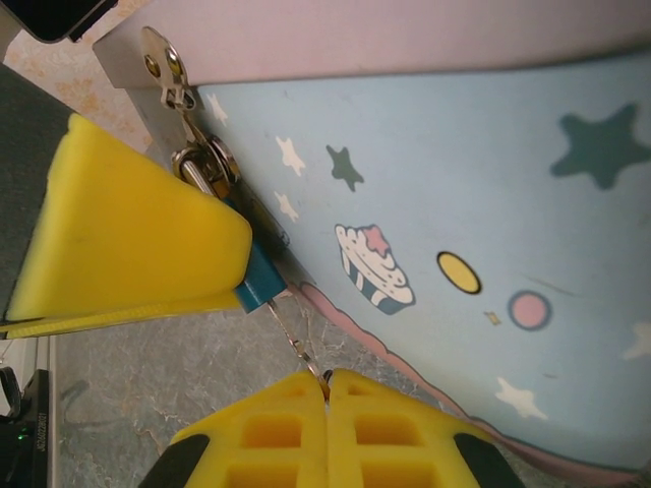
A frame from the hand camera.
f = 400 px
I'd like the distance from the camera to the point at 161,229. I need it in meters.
It's about 0.072 meters away.

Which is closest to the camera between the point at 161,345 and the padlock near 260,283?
The nearer one is the padlock near 260,283.

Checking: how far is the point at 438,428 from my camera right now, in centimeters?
Somewhere near 6.6 centimeters.

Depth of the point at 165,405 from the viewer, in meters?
Somewhere near 0.252 meters.

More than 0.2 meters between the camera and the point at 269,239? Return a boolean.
False

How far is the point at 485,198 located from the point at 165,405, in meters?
Just about 0.265 meters.

